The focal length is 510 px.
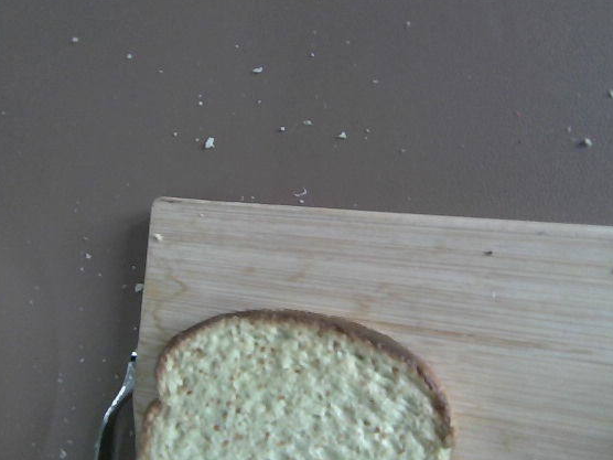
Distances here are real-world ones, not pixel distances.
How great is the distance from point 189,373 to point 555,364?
124mm

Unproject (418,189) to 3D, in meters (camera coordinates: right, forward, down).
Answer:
(0.042, 0.193, -0.015)

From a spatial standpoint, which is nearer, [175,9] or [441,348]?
[441,348]

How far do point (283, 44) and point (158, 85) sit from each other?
61 millimetres

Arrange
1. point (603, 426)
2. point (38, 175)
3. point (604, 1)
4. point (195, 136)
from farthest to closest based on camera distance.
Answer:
point (38, 175), point (195, 136), point (604, 1), point (603, 426)

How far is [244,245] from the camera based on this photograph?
0.193 metres

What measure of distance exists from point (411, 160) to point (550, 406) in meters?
0.097

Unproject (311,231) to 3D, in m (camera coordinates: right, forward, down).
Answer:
(0.002, 0.186, 0.000)

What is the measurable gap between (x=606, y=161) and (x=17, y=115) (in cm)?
26.1

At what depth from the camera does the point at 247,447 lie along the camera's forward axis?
176 mm

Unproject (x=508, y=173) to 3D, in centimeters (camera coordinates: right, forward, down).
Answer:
(7.3, 18.4, -2.0)

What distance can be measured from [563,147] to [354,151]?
0.075 metres

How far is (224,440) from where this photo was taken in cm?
17.8

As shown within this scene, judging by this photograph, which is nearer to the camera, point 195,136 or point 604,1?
point 604,1

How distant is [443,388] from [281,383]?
5.4cm

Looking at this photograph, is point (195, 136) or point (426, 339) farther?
point (195, 136)

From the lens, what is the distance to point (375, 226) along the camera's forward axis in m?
0.179

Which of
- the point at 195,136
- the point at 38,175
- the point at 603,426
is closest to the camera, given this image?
the point at 603,426

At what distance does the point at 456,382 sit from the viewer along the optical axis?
0.168 metres

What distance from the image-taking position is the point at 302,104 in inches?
8.24

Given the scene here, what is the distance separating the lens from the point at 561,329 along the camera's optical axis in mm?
160

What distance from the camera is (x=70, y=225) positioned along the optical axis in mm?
239

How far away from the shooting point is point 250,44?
0.218m
